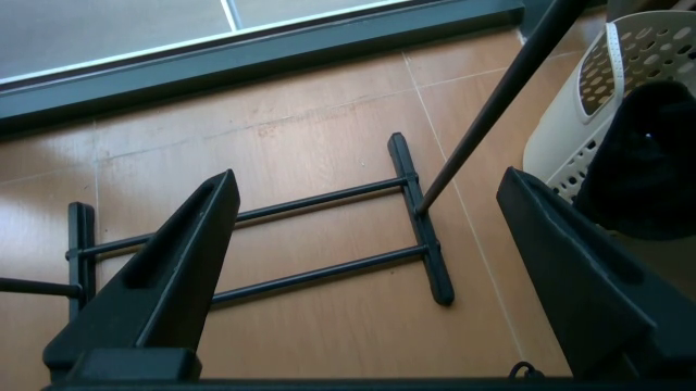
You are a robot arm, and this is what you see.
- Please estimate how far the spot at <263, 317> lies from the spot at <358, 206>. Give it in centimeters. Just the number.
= 31
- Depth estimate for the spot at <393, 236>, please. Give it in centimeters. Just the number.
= 79
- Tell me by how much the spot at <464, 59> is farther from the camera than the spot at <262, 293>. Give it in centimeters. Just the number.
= 21
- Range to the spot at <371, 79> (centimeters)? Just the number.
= 93
